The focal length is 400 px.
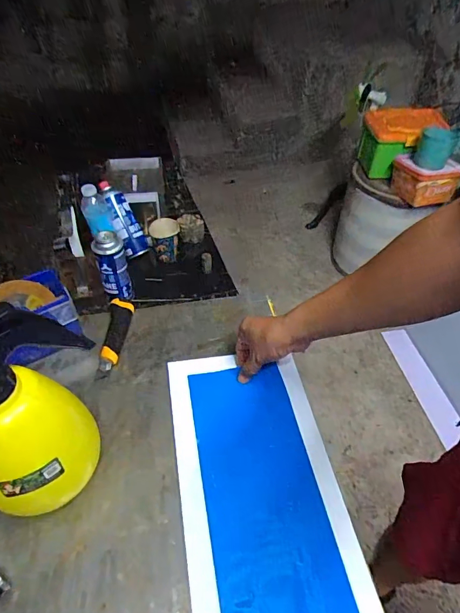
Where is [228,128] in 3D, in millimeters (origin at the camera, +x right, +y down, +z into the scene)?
(-10, -932, 2147)

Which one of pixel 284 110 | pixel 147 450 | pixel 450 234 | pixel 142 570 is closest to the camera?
pixel 450 234

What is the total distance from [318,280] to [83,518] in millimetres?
1585

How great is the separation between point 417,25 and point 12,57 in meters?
1.893

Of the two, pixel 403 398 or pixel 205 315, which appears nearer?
pixel 205 315

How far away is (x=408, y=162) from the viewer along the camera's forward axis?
60.32 inches

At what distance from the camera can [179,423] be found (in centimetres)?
58.3

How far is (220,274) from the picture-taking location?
1041 millimetres

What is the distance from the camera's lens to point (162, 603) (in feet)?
1.414

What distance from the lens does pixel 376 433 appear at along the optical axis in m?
1.371

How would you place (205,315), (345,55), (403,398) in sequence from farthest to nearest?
(345,55)
(403,398)
(205,315)

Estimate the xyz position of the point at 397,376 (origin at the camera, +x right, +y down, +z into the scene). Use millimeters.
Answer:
(640, 267, 1539)

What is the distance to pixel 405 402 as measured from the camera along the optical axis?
4.801 ft

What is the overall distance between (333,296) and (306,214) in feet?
6.047

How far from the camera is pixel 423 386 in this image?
1.320 meters

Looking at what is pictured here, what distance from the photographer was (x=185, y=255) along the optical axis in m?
1.134

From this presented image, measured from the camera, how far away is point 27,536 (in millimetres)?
473

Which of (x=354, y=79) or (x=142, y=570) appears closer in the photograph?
(x=142, y=570)

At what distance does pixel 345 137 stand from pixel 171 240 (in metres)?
1.666

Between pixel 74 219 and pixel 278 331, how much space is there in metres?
0.644

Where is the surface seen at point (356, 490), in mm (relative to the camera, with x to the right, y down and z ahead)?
(395, 575, 1250)

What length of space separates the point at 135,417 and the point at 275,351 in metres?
0.220

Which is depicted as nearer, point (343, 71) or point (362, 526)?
point (362, 526)
